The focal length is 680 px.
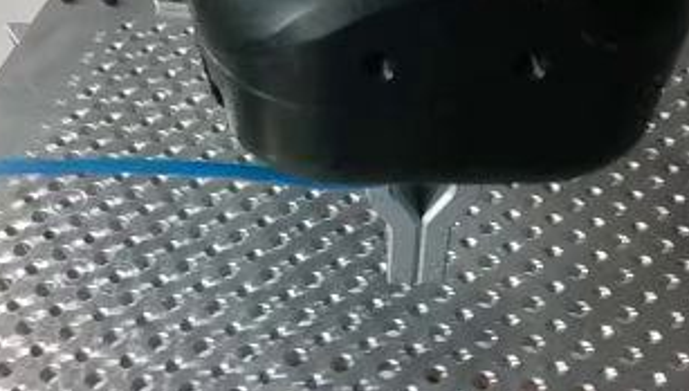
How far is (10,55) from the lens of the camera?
0.423 metres

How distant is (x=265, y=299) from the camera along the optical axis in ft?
1.023

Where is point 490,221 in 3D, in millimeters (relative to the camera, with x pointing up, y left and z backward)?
(-13, -72, -335)

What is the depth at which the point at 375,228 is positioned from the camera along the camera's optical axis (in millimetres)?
335

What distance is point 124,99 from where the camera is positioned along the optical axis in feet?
1.299

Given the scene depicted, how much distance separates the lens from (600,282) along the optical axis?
1.020 feet

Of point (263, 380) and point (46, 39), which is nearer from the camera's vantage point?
point (263, 380)

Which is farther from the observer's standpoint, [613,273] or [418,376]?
[613,273]

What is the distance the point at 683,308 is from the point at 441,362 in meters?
0.113

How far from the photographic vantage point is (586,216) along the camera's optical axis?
1.097ft

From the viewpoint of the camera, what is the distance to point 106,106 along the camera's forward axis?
398mm

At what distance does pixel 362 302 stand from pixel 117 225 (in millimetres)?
132

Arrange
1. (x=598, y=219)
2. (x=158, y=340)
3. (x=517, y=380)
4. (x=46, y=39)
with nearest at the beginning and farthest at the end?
(x=517, y=380) → (x=158, y=340) → (x=598, y=219) → (x=46, y=39)

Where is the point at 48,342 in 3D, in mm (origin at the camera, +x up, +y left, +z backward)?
(-65, 130, -303)

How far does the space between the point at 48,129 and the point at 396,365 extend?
9.26 inches

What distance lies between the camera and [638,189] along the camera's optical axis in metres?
0.345

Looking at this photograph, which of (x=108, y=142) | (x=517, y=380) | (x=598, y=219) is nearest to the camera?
(x=517, y=380)

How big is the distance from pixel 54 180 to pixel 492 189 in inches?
8.96

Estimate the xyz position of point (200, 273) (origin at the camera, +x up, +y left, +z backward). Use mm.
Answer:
(-37, 68, -323)

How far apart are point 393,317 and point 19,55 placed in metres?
0.286

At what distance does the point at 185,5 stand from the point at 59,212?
0.162 m

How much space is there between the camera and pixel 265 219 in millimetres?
342
